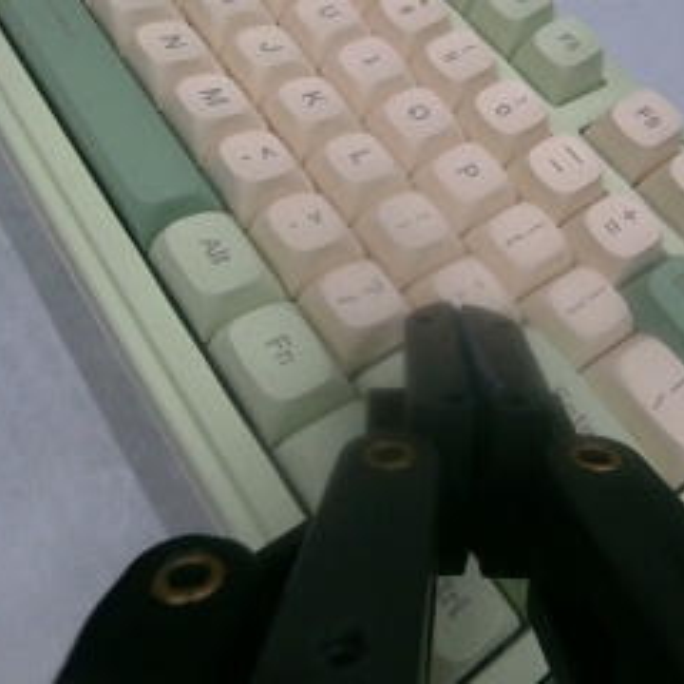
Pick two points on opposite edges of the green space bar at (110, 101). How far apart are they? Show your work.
Actual size ≈ 1.8 cm
Endpoints: (68, 130), (139, 82)
Apparent size = sqrt((139 - 68)^2 + (130 - 82)^2) = 86 px
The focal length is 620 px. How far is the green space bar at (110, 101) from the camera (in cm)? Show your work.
Distance = focal length * actual size / apparent size = 620 * 1.8 / 86 = 13.0 cm
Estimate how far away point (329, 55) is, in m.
0.146
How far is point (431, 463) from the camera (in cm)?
7.1
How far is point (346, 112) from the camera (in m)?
0.136
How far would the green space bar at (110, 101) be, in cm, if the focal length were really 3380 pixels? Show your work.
Distance = focal length * actual size / apparent size = 3380 * 1.8 / 86 = 70.7 cm
